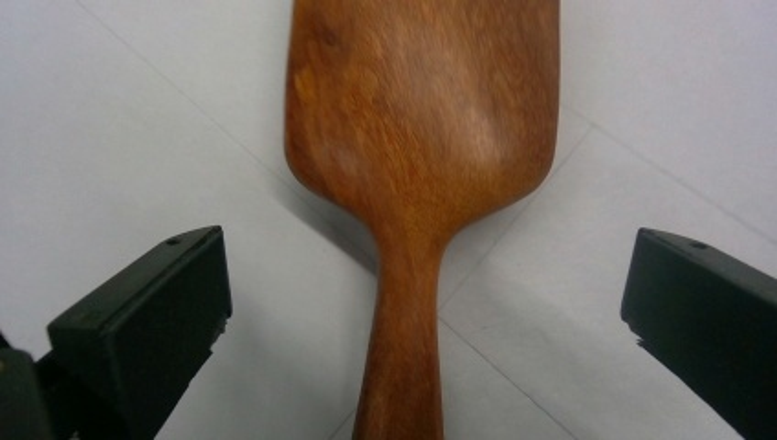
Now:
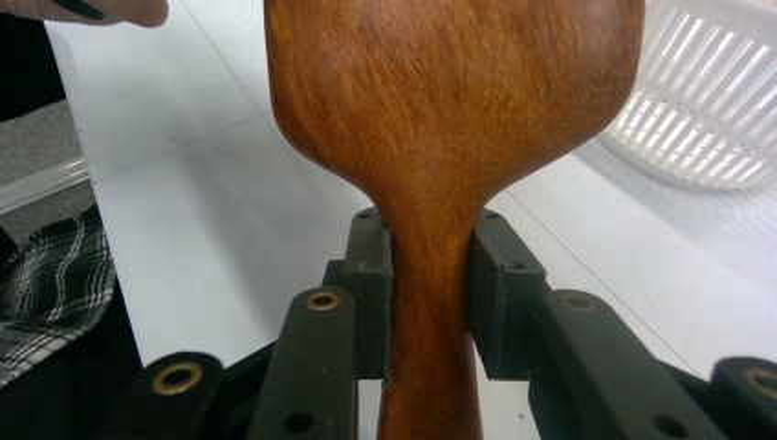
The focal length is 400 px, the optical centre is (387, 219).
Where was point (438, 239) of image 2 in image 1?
moved
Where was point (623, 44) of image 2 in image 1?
moved
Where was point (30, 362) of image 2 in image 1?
out of view
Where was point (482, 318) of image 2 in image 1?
on the gripper
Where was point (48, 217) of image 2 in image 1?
out of view
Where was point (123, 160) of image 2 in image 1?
out of view
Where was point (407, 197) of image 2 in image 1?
moved
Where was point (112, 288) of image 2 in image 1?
out of view
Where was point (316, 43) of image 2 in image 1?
moved
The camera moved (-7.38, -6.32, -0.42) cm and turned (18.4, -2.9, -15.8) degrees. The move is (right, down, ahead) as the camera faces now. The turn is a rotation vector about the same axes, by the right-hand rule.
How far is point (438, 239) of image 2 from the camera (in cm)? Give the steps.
Match in image 1: it moved, so can't triangulate
Depth by eye ~ 8.7 cm
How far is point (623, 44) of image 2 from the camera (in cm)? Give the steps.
Match in image 1: it moved, so can't triangulate
Depth by eye ~ 7.7 cm
